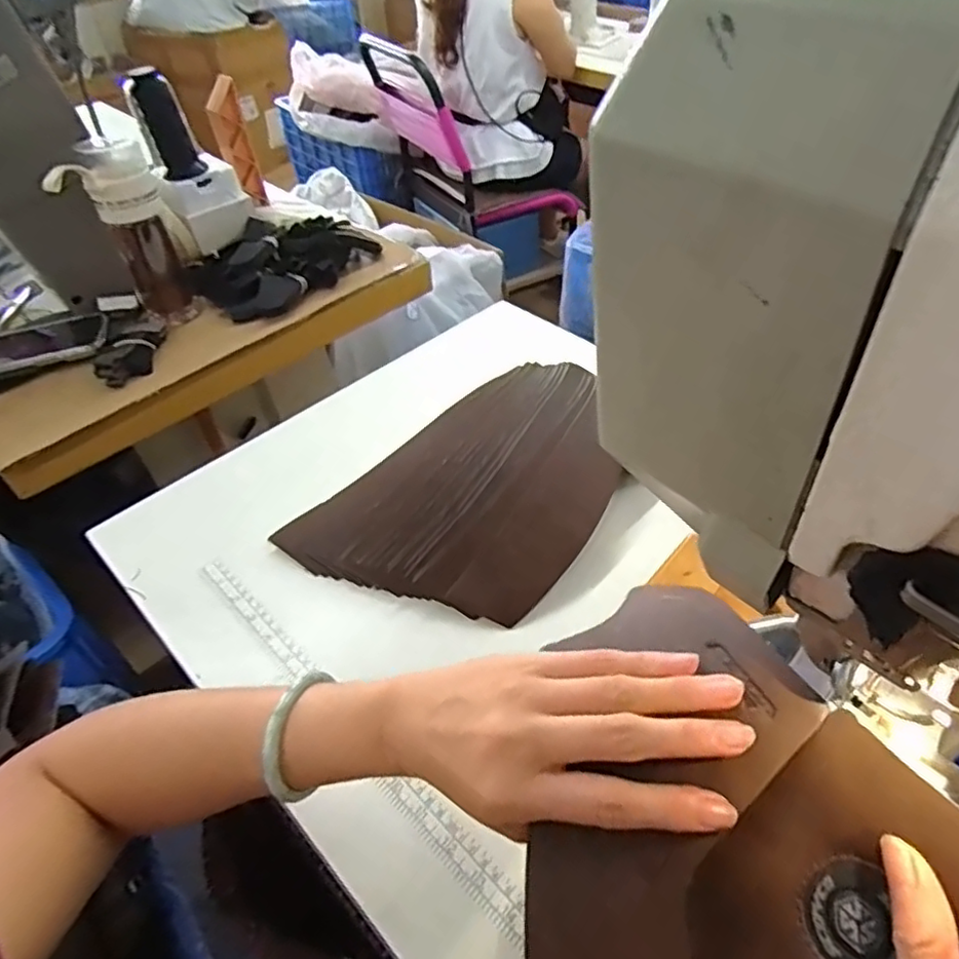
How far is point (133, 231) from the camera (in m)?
0.697
